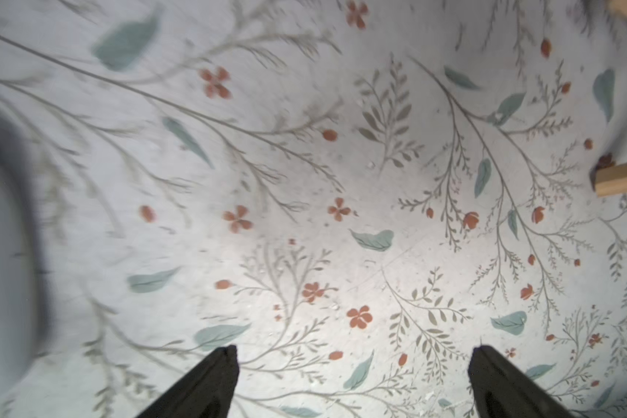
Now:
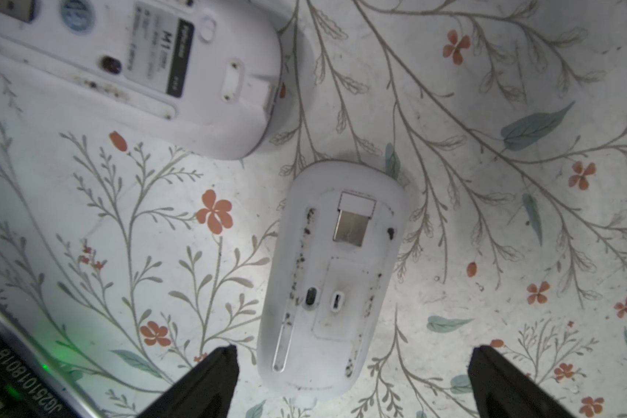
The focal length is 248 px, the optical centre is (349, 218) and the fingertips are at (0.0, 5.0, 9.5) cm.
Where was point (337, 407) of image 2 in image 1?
[74, 411]
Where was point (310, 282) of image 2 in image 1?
out of view
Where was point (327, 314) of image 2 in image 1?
out of view
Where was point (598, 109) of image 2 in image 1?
[194, 7]
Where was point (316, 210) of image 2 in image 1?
out of view
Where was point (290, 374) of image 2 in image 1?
out of view
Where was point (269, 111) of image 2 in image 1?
out of view
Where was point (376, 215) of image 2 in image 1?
out of view
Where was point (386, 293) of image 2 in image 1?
[54, 267]
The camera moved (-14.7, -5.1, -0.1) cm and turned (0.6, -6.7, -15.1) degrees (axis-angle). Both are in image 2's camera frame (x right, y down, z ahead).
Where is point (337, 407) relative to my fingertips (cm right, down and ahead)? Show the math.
Same point in image 1: (74, 411)
Lens distortion: small
Without the rotation = (74, 411) rotated by (-0.6, 6.7, 15.1) degrees = (95, 326)
Shift in x = 95 - 337 = -242 px
Pixels from centre = 95 - 349 = -254 px
Depth = (focal length * move right - pixels from centre * move ahead) / shift = (248 * (-14.7) - (-254) * (-0.1)) / (-242) = (-3645.6 - 25.4) / (-242) = -3671 / (-242) = 15.2 cm
Right of the camera ≈ -0.7 cm
Down from the camera ≈ 10.9 cm
From the fingertips = (right, down, depth) - fingertips = (-0.7, 10.9, 15.2) - (0.0, 5.0, 9.5) = (-0.7, 5.9, 5.7) cm
Is that point where the fingertips would close? no
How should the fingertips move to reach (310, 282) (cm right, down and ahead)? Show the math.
Same point in image 1: out of view, so can't triangulate
Depth by eye ≈ 10.7 cm
Right of the camera ≈ -1.7 cm
Down from the camera ≈ 2.6 cm
From the fingertips = (right, down, depth) - fingertips = (-1.7, 2.6, 10.7) - (0.0, 5.0, 9.5) = (-1.7, -2.4, 1.2) cm
Is that point where the fingertips would close? no
